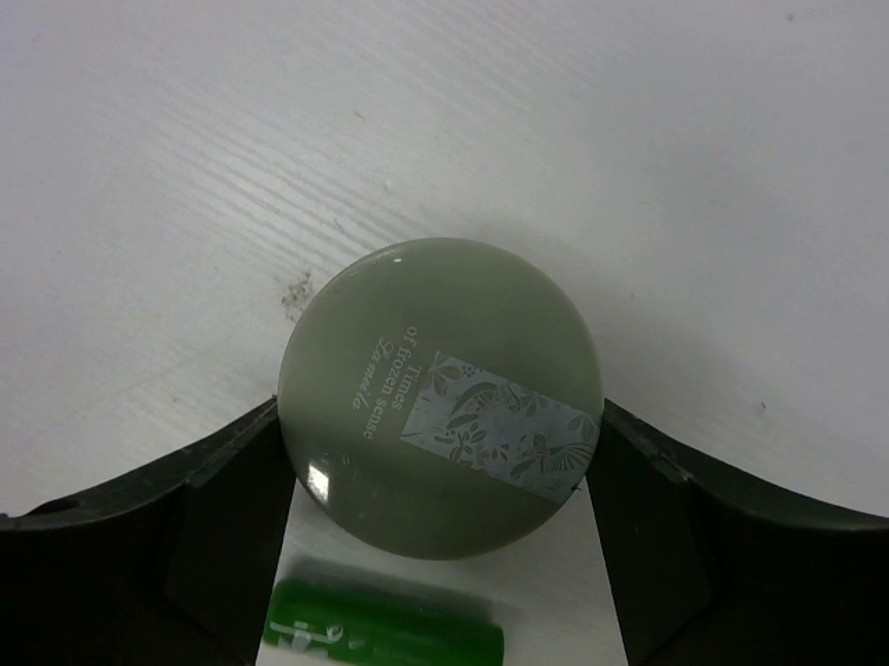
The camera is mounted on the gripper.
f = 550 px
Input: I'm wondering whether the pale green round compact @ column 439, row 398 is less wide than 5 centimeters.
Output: no
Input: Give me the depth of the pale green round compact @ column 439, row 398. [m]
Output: 0.123 meters
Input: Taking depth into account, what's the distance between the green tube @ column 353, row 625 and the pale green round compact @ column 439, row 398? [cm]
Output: 7.5 centimeters
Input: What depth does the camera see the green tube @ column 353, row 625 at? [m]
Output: 0.150 meters
